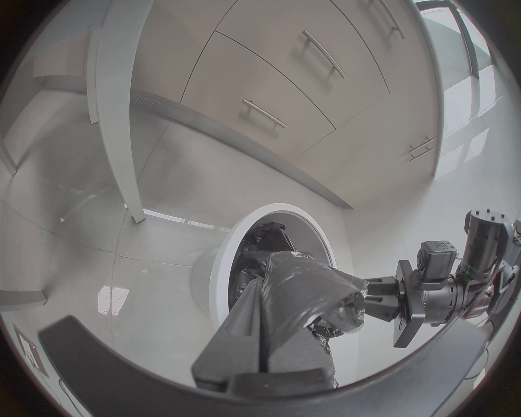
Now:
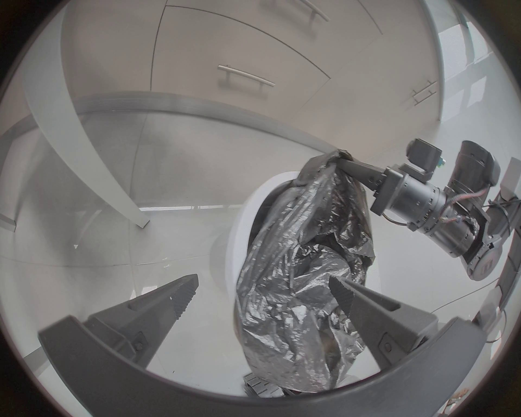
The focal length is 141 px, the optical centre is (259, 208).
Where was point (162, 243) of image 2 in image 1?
[150, 244]
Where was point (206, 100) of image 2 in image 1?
[225, 125]
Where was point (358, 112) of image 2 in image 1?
[356, 163]
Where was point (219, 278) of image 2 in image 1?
[196, 292]
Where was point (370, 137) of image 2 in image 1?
[365, 187]
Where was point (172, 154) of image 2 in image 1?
[182, 165]
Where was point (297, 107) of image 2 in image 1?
[302, 150]
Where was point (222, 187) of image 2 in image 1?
[220, 207]
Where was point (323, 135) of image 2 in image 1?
[321, 178]
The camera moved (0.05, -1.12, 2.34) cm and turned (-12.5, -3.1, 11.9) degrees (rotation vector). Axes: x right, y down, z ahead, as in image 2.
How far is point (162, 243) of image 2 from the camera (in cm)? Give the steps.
Same point in image 1: (150, 244)
Lens distortion: too large to triangulate
Depth by eye ≈ 27.3 cm
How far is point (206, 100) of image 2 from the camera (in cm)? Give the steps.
Same point in image 1: (225, 125)
Lens distortion: too large to triangulate
Depth by eye ≈ 32.6 cm
